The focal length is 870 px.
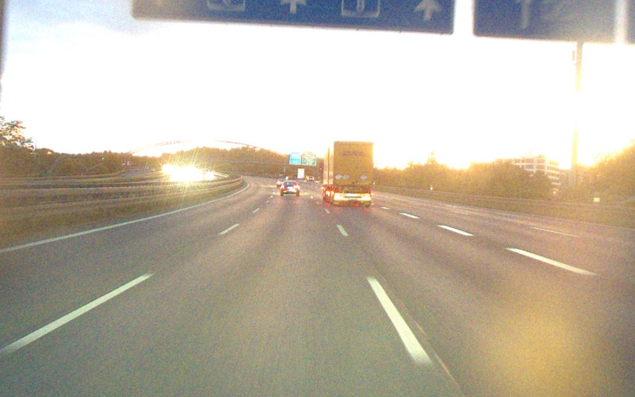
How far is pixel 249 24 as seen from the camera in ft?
79.8

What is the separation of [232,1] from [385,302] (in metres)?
14.8

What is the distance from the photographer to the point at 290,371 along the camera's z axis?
728 centimetres

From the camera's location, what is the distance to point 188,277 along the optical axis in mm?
14307

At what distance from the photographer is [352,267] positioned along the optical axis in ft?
53.4

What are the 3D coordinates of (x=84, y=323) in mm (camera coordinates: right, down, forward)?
(-2528, 1293, 9564)

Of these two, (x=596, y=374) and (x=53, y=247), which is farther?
(x=53, y=247)

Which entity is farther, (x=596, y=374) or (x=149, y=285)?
(x=149, y=285)

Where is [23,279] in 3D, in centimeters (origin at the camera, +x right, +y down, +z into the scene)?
(-462, 120, 1379)

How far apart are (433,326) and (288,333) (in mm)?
1558

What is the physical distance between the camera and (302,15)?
79.7 ft

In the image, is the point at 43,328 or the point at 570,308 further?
the point at 570,308

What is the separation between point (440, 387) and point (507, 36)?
18.9m

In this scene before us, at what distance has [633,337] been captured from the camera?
29.1 ft

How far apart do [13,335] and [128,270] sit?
651 centimetres

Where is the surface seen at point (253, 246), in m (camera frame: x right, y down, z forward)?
(-1.55, 1.10, 21.16)

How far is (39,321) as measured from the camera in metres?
9.58

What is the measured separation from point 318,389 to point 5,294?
6.80 m

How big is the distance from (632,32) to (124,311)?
1839cm

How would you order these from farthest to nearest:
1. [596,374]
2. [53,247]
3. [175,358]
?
[53,247], [175,358], [596,374]

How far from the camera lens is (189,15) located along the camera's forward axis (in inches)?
957

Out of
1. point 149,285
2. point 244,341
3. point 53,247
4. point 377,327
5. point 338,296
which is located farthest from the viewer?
point 53,247

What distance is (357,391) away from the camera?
21.8ft
